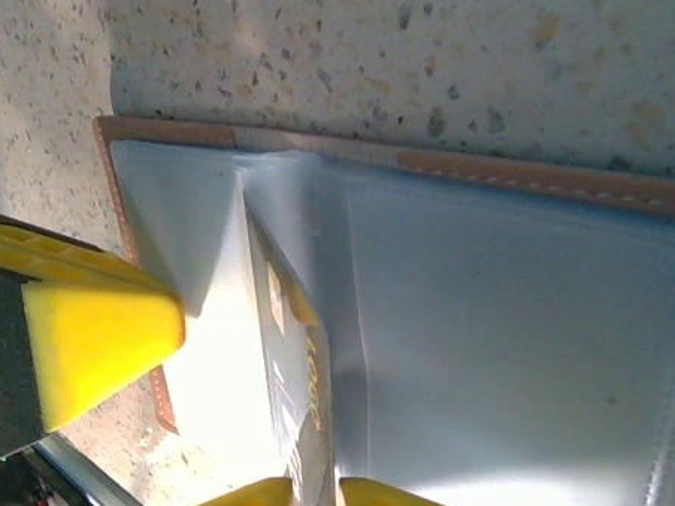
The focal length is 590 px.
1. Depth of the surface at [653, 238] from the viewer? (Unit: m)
Approximately 0.07 metres.
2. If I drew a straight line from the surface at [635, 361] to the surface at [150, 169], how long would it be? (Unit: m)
It's about 0.11 metres.
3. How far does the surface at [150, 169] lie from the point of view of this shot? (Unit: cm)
Approximately 14 centimetres.
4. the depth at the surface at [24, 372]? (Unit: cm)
Maybe 12 centimetres.
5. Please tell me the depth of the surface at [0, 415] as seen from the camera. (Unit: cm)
The surface at [0, 415] sits about 12 centimetres away.
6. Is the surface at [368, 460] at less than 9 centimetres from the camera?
no
